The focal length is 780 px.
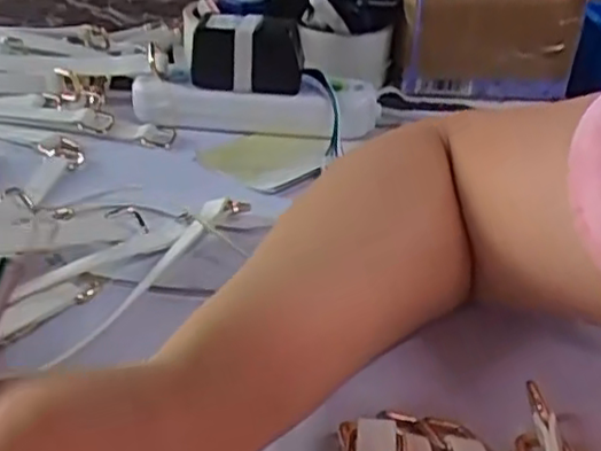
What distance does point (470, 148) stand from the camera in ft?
1.213

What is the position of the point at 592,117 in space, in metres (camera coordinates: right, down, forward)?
(0.114, -0.042, 0.305)

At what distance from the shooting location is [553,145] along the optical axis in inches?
14.54

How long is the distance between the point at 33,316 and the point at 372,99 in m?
0.291

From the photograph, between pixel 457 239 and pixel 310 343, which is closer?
pixel 310 343

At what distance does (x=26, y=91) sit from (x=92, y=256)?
0.733ft

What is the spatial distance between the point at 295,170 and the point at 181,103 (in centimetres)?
10.1

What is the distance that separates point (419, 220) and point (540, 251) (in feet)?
0.207

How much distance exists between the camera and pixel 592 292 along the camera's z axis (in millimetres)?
359

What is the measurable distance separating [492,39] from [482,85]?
40mm

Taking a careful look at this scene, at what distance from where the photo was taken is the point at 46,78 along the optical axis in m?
0.563

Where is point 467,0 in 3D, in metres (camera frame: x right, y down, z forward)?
(0.126, -0.170, 0.588)

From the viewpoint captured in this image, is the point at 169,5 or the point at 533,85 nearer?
the point at 533,85

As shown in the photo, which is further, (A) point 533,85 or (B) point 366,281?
(A) point 533,85

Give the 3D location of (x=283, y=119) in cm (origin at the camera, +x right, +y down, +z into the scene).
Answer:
(-1.2, -7.4, 54.5)

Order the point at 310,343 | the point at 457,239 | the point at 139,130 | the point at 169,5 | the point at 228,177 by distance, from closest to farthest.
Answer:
the point at 310,343 → the point at 457,239 → the point at 228,177 → the point at 139,130 → the point at 169,5

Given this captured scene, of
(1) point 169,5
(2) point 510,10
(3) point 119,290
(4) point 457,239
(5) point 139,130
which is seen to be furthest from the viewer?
(1) point 169,5

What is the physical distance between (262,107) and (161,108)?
0.071 m

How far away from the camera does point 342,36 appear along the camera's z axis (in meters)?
0.588

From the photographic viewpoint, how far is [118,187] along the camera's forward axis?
469 mm

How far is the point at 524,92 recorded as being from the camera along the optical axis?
0.629 m

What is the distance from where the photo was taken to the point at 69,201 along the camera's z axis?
17.96 inches

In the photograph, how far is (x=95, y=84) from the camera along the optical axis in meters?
0.572
